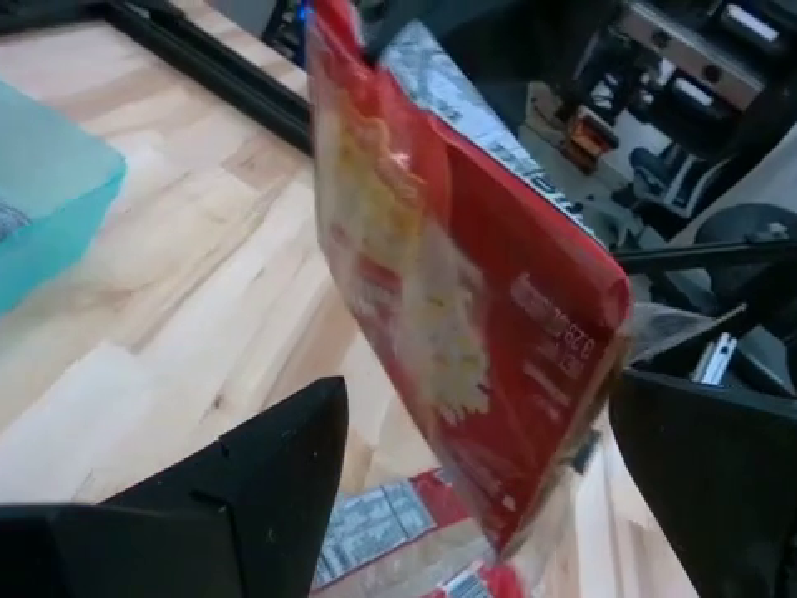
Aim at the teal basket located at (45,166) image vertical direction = up
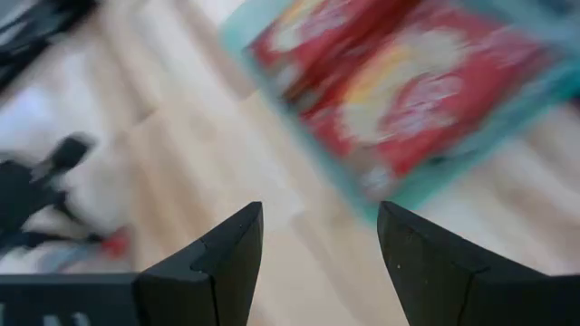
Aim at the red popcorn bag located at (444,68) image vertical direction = up
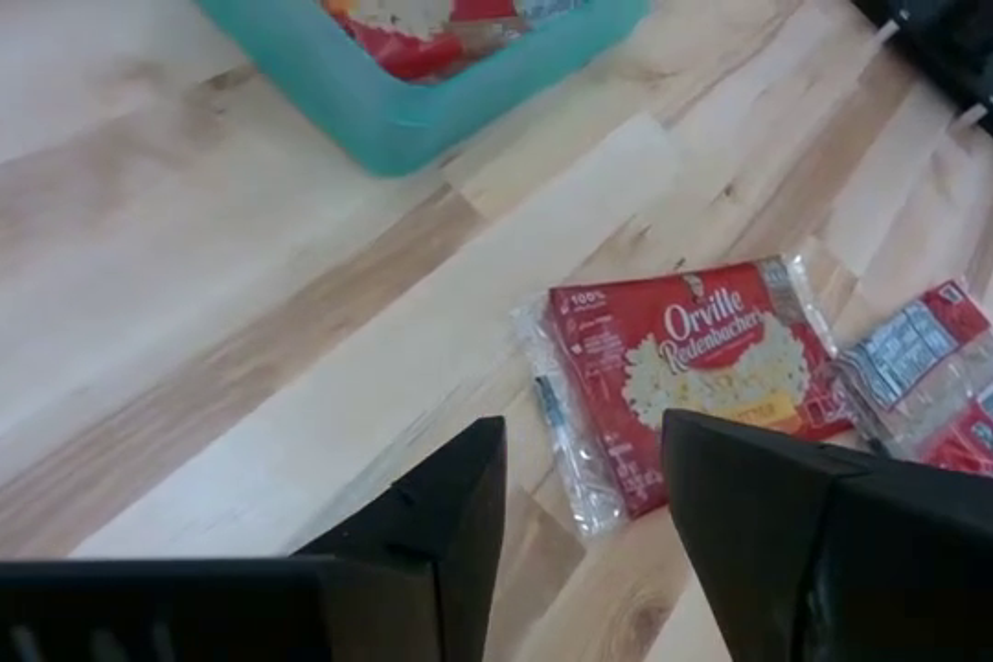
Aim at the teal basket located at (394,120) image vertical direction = up
